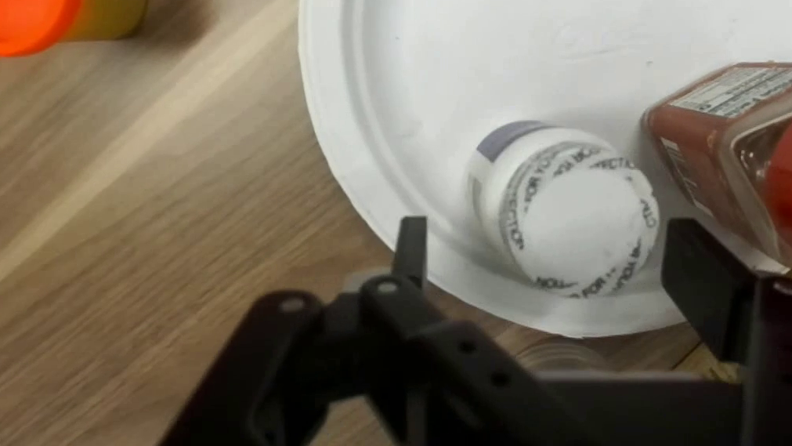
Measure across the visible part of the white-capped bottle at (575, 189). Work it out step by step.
True size ≈ 4.0 cm
Opposite edges: (506, 263), (615, 148)
Apparent size = sqrt((615 - 506)^2 + (263 - 148)^2) = 158 px
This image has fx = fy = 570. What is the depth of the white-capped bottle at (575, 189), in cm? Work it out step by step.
Distance = focal length * true size / apparent size = 570 * 4.0 / 158 = 14.4 cm
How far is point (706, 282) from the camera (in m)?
0.139
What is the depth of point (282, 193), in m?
0.237
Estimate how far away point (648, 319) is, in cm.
22.0
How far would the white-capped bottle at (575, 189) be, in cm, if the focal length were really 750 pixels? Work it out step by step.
Distance = focal length * true size / apparent size = 750 * 4.0 / 158 = 19.0 cm
